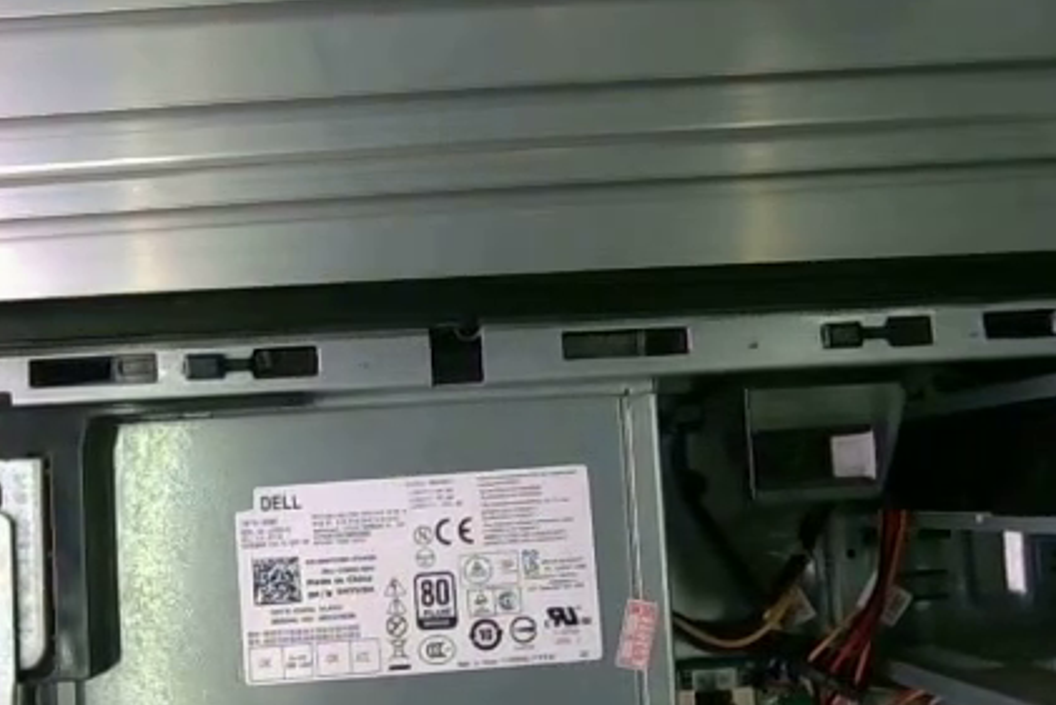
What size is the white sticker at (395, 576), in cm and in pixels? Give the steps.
Physical span ≈ 7.7 cm
Edge pixels: (238, 588), (593, 562)
Apparent span = √((593 - 238)² + (588 - 562)²) = 356 px
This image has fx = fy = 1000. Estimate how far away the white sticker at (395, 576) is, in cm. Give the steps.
Distance = focal length · physical span / apparent span = 1000 · 7.7 / 356 = 21.6 cm
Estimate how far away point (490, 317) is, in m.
0.208
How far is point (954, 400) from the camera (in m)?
0.294
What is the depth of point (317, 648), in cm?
21.4
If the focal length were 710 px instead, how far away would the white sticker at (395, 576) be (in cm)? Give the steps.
Distance = focal length · physical span / apparent span = 710 · 7.7 / 356 = 15.4 cm
